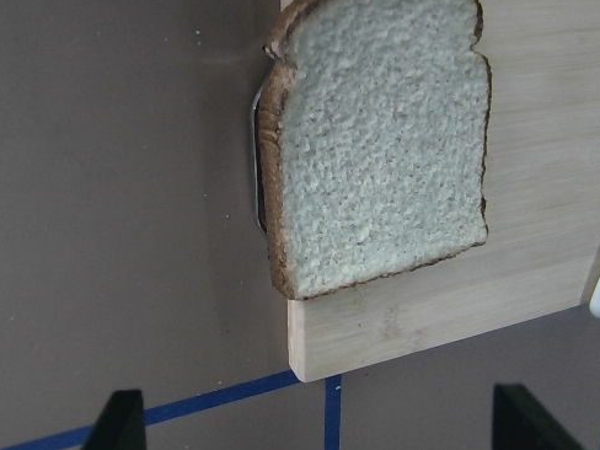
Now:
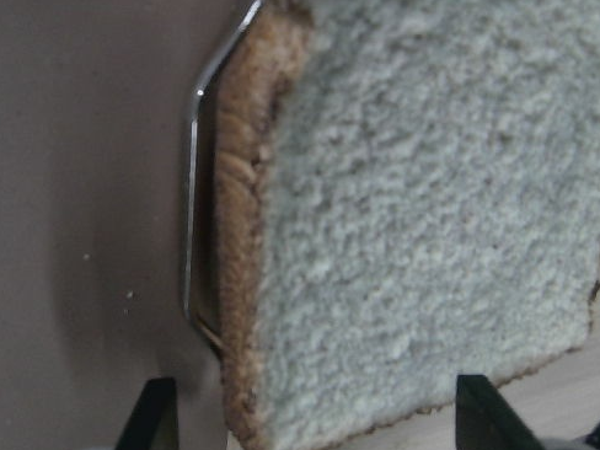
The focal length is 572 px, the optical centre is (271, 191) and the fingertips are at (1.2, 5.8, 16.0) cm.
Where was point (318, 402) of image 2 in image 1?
[320, 264]
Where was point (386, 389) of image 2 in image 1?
[360, 260]
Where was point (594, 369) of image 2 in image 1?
[527, 265]
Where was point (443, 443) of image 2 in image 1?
[423, 312]
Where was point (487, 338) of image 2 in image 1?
[418, 232]
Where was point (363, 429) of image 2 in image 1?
[348, 284]
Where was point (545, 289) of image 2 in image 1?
[449, 203]
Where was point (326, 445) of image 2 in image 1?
[327, 291]
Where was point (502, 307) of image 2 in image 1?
[423, 213]
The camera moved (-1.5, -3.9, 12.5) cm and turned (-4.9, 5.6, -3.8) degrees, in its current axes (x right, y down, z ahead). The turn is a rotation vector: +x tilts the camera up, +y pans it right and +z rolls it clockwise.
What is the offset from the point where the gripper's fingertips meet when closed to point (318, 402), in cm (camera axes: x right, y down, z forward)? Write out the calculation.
In image 1: (320, 264)
Lens distortion: small
Without the rotation = (320, 264) rotated by (4.9, -5.6, 3.8) degrees = (261, 216)
Shift in y = 216 − 402 = -186 px
Pixels from centre = 216 − 191 = 25 px
Depth = (focal length × move down − pixels from centre × move ahead) / shift = (572 × (-3.9) − 25 × 12.5) / (-186) = (-2230.8 − 312.5) / (-186) = -2543.3 / (-186) = 13.7 cm
Right of the camera = (x − centre x) × depth / focal length = (318 − 271) × 13.7 / 572 = 1.1 cm
Down from the camera = (y − centre y) × depth / focal length = (402 − 191) × 13.7 / 572 = 5.1 cm
From the fingertips = (right, down, depth) − fingertips = (1.1, 5.1, 13.7) − (1.2, 5.8, 16.0) = (-0.1, -0.7, -2.3) cm
Between the fingers? yes
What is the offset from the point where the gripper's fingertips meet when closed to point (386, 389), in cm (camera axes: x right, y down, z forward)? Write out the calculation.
In image 1: (360, 260)
Lens distortion: small
Without the rotation = (360, 260) rotated by (4.9, -5.6, 3.8) degrees = (300, 214)
Shift in y = 214 − 389 = -175 px
Pixels from centre = 214 − 191 = 23 px
Depth = (focal length × move down − pixels from centre × move ahead) / shift = (572 × (-3.9) − 23 × 12.5) / (-175) = (-2230.8 − 287.5) / (-175) = -2518.3 / (-175) = 14.4 cm
Right of the camera = (x − centre x) × depth / focal length = (386 − 271) × 14.4 / 572 = 2.9 cm
Down from the camera = (y − centre y) × depth / focal length = (389 − 191) × 14.4 / 572 = 5.0 cm
From the fingertips = (right, down, depth) − fingertips = (2.9, 5.0, 14.4) − (1.2, 5.8, 16.0) = (1.7, -0.8, -1.6) cm
Between the fingers? yes
